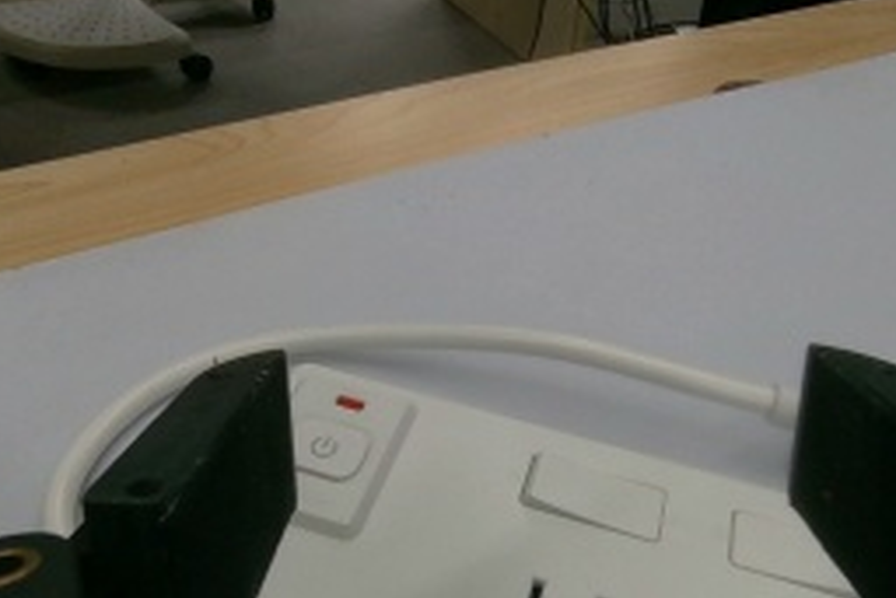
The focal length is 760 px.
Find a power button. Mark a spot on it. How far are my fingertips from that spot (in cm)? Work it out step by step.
Where the fingertips would meet: pixel (527, 404), depth ≈ 11.4 cm
Power button: pixel (330, 445), depth ≈ 16.5 cm
Ahead = object depth − fingertip depth = 16.5 − 11.4 = 5.1 cm
Right of the fingertips ≈ -3.8 cm
Down from the fingertips ≈ 1.3 cm
Total distance = √(ahead² + right² + down²) = √(5.1² + (-3.8)² + 1.3²) = 6.5 cm
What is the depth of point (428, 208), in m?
0.275
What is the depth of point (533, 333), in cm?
20.0
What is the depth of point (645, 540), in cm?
15.6
